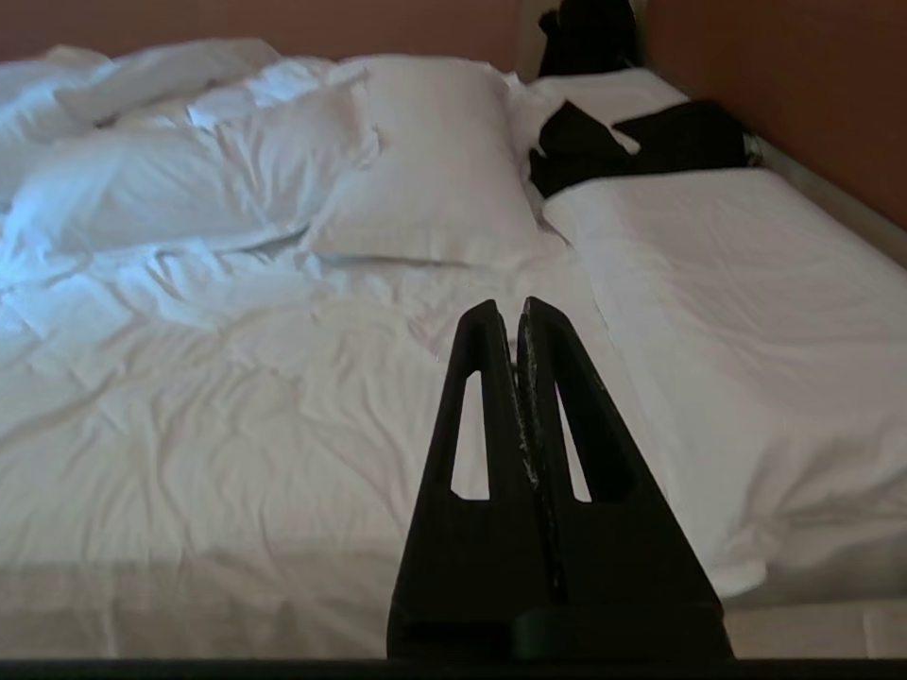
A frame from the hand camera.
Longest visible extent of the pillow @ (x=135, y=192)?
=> I'd put the pillow @ (x=135, y=192) at 736 mm.
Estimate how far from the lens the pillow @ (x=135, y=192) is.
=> Looks like 1168 mm.
